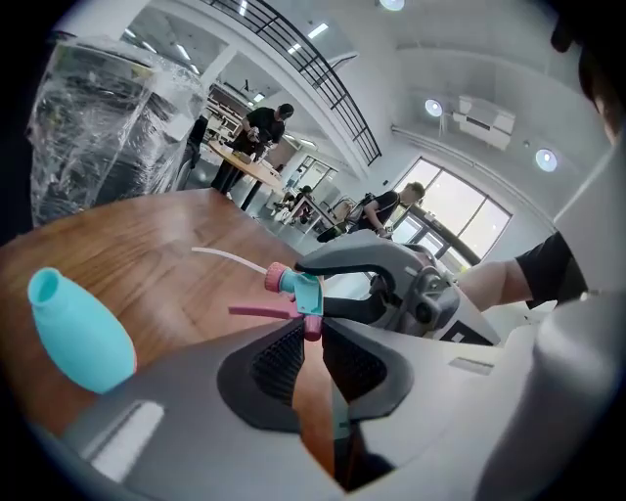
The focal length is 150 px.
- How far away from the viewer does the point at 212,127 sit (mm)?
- 2279 mm.
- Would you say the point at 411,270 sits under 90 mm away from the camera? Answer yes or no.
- No.
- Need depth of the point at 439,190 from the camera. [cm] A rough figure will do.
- 331 cm.
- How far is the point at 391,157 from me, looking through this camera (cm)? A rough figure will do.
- 407 cm.
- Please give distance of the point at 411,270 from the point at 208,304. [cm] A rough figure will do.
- 29 cm.
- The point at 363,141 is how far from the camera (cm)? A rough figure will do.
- 378 cm.
